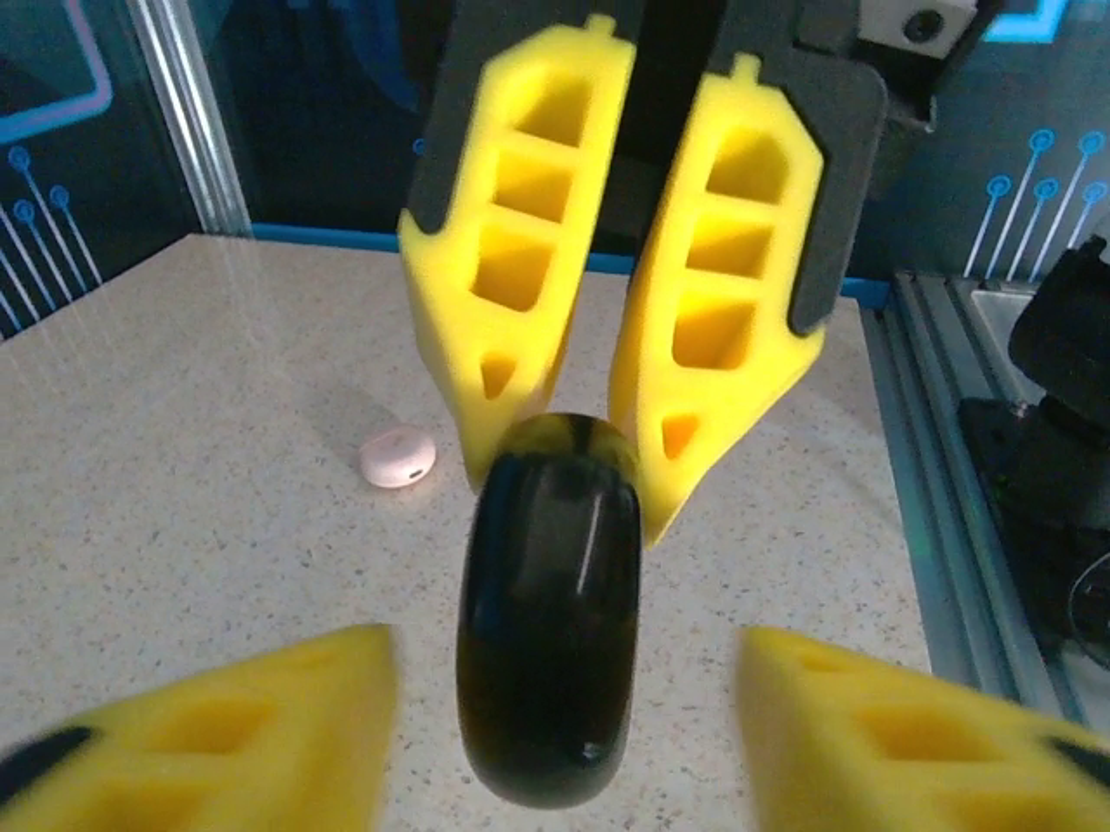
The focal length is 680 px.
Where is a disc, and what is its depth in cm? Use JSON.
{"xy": [398, 456], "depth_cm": 41.2}
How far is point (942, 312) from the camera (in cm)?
57.4
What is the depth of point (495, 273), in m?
0.098
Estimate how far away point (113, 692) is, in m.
0.310
